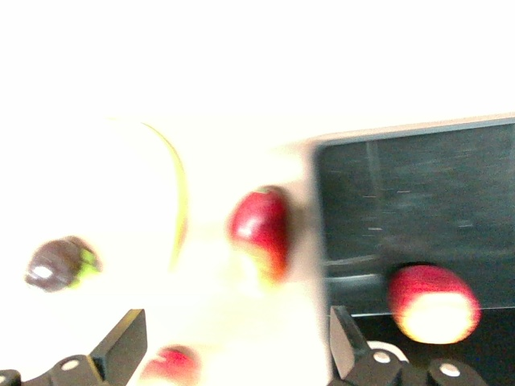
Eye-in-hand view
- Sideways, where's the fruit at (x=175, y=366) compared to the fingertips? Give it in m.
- Something like 0.093 metres to the left.
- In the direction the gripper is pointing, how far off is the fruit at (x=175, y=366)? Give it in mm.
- Roughly 201 millimetres ahead of the tips.
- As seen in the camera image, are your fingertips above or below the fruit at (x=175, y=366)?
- In the camera image, the fingertips are above the fruit at (x=175, y=366).
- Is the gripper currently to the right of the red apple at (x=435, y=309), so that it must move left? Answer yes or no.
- no
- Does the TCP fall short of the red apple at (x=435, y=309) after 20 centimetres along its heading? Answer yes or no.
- no
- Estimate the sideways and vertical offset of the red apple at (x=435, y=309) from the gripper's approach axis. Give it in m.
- The gripper should go 0.174 metres to the right and 0.054 metres down.
